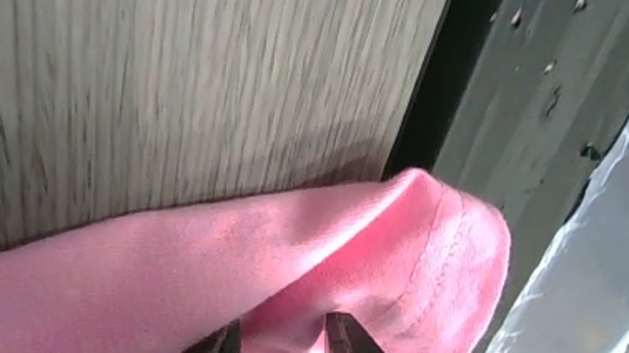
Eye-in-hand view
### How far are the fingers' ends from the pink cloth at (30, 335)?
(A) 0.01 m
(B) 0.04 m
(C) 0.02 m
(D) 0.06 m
D

